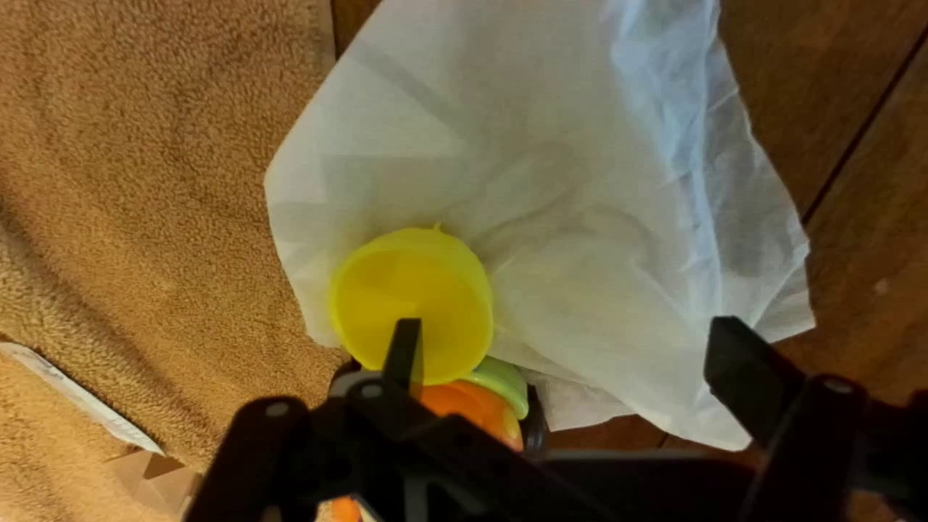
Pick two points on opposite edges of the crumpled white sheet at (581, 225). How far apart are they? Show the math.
Physical size ≈ 18.9 cm
Edge pixels: (271, 225), (801, 225)
Size in the image = 801 − 271 = 530 px
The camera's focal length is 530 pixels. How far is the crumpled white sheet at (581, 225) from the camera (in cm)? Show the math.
Depth = focal length × physical size ÷ size in the image = 530 × 18.9 ÷ 530 = 18.9 cm
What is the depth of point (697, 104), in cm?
15.5
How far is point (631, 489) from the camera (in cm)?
8.8
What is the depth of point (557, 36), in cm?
15.2
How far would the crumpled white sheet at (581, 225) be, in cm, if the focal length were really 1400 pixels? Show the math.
Depth = focal length × physical size ÷ size in the image = 1400 × 18.9 ÷ 530 = 49.9 cm
